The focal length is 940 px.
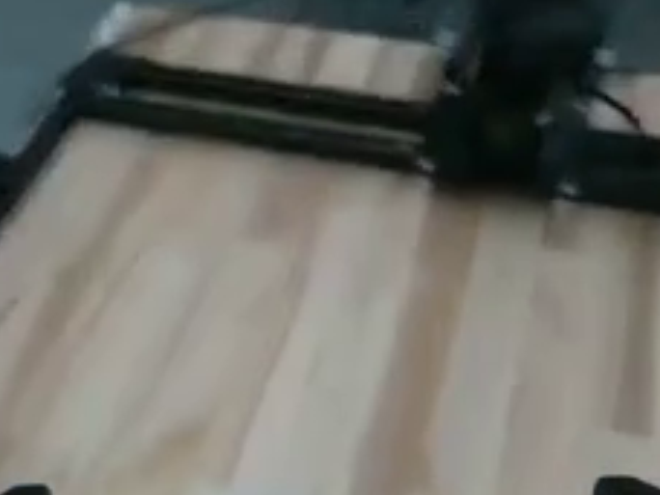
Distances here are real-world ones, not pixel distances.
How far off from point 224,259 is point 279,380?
12.2cm

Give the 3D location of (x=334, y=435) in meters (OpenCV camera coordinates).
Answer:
(0.002, 0.119, 0.586)

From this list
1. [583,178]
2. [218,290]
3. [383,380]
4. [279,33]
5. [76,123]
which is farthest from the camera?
[279,33]

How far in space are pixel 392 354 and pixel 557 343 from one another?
11.1cm

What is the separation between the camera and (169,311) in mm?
660

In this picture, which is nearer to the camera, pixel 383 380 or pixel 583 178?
pixel 383 380

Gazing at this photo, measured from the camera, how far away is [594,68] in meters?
0.715

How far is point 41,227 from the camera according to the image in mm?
720

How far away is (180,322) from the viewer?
2.136 ft

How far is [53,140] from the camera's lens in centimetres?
79.5

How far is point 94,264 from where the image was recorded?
0.692m

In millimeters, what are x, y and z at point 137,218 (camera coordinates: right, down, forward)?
(-151, -22, 728)

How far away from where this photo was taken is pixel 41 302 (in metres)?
0.661

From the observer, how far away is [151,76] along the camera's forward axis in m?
0.842

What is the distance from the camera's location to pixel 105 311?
0.658m

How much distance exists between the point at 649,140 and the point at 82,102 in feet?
1.531

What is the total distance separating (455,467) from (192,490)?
0.161 m

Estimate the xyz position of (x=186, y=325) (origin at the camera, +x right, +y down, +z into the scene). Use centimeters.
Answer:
(-10.2, 5.5, 65.1)

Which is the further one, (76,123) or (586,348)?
(76,123)

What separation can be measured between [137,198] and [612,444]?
0.397m

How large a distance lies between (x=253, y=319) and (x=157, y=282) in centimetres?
8.0

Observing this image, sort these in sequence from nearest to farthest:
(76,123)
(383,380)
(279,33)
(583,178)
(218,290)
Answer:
(383,380)
(218,290)
(583,178)
(76,123)
(279,33)
